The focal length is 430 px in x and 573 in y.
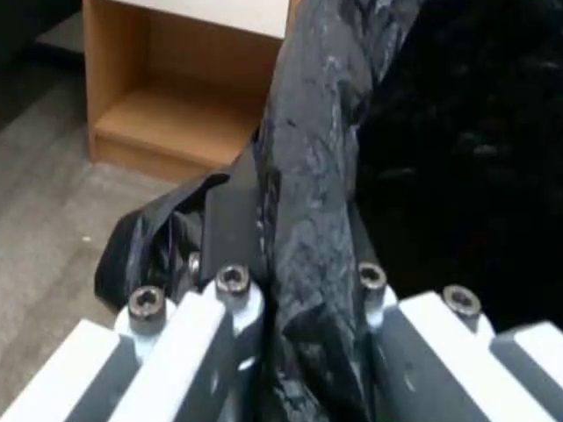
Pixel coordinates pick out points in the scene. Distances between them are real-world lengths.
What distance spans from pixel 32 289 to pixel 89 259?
0.316 ft

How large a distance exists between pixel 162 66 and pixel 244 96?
0.233m

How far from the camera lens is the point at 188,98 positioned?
3.313ft

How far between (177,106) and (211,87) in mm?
124

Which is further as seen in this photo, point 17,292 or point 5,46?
point 5,46

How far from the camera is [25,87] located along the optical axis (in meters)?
1.043

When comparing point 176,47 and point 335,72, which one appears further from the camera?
point 176,47

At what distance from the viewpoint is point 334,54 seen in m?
0.122

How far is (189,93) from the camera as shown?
3.360 ft

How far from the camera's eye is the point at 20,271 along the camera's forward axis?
0.652 metres

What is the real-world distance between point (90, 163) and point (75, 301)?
1.032 ft

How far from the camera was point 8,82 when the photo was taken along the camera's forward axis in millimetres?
1038

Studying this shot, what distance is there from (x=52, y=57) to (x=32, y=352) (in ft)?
2.651

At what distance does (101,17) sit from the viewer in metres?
0.803

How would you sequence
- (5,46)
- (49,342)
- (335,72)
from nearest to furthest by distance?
(335,72) → (49,342) → (5,46)

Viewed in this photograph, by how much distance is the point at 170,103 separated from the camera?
0.974m

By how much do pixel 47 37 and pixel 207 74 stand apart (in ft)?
1.605

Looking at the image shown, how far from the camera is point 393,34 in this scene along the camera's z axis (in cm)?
14.5

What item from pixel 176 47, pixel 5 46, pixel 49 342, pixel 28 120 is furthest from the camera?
pixel 176 47

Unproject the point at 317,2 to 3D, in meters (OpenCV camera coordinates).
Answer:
(0.011, -0.048, 0.131)

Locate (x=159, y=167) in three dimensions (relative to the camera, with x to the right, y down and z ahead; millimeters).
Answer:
(-258, -69, 881)

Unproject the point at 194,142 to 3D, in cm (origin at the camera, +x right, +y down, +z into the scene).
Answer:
(-18.3, -10.7, 87.9)
